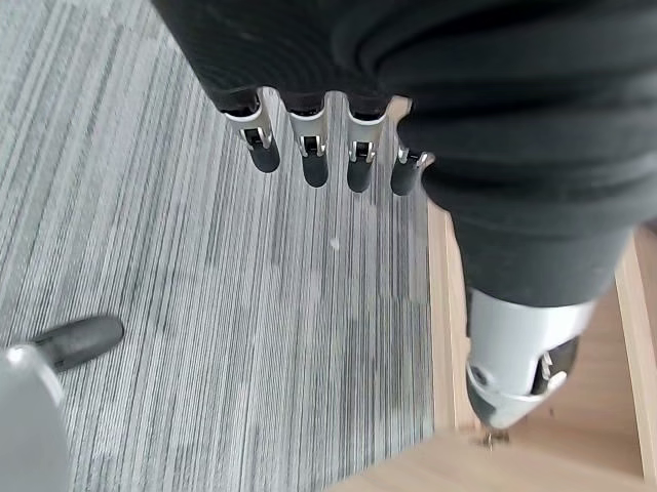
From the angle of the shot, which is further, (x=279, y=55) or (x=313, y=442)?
(x=313, y=442)

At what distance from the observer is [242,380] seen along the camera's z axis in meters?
0.59

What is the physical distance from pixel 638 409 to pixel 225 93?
2.436 feet

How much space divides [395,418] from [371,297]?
0.30 m

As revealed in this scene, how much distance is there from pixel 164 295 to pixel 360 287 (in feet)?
1.42

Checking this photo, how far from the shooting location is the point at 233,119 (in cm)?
12.6

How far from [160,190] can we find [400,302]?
2.026 ft

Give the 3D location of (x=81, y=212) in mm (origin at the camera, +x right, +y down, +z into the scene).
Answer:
(-392, -79, 496)

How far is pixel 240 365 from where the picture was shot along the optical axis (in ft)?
1.95

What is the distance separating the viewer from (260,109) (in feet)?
0.41

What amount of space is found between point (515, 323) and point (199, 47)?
0.303 ft

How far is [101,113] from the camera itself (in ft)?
1.75

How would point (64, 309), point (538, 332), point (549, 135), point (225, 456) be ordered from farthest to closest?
point (225, 456) > point (64, 309) > point (538, 332) > point (549, 135)

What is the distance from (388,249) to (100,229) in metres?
0.63

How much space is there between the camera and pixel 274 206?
691mm

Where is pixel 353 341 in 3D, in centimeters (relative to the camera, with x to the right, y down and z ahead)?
(4.1, 18.4, 75.6)

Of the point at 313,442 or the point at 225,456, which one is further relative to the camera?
the point at 313,442

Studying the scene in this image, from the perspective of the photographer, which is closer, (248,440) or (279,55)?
(279,55)

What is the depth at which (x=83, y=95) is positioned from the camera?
52.2 centimetres

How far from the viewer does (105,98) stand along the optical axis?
53.9 centimetres

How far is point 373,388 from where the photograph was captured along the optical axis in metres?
0.77

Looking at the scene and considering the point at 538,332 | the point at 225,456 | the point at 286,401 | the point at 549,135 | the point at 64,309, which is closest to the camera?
the point at 549,135

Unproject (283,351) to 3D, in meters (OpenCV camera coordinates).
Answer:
(-0.106, 0.177, 0.650)
